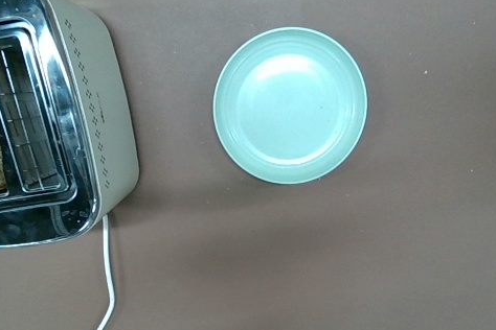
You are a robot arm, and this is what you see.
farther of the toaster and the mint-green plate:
The mint-green plate.
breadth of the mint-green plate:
19.8 centimetres.
